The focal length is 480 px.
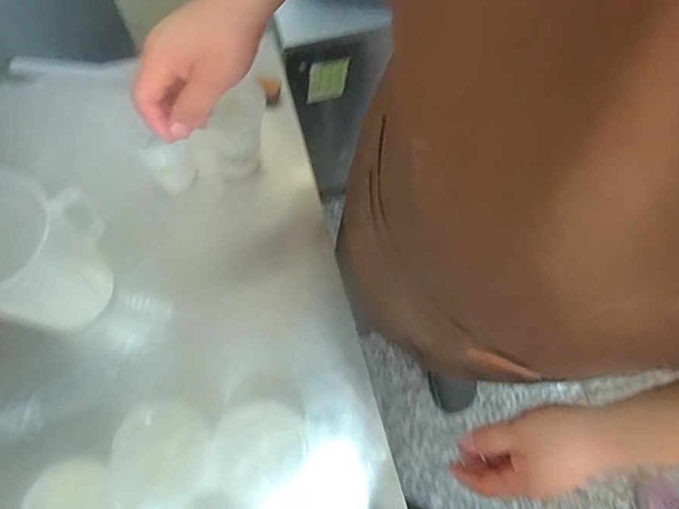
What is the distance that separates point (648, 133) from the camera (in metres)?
0.209

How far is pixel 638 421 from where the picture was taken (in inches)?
16.92

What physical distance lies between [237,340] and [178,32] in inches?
14.63

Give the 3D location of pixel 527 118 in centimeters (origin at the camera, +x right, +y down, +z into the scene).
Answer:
(8.6, -6.3, 23.3)

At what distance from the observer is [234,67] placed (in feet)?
1.287

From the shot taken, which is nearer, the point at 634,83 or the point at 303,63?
the point at 634,83

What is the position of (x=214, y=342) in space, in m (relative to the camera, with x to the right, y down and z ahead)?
(-0.163, 0.114, 0.610)

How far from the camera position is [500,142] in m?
0.249

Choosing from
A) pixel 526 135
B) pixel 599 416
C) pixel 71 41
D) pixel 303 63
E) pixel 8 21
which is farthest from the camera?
pixel 71 41

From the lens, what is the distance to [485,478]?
0.493m

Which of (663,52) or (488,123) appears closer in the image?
(663,52)

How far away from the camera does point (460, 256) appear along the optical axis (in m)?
0.331

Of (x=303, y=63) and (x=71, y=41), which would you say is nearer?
(x=303, y=63)

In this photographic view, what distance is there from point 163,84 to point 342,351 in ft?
1.236

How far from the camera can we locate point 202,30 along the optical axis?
37.1cm

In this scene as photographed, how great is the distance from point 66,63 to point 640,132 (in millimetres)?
785

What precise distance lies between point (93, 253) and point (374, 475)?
44.0cm

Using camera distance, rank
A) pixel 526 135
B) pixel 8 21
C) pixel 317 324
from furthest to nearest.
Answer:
pixel 8 21, pixel 317 324, pixel 526 135

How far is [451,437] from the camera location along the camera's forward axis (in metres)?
1.345

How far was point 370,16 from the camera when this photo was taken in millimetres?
832

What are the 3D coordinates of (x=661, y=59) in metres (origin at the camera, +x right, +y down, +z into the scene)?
(0.117, -0.071, 0.188)

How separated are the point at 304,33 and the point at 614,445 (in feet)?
2.328

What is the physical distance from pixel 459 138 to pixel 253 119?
370 mm
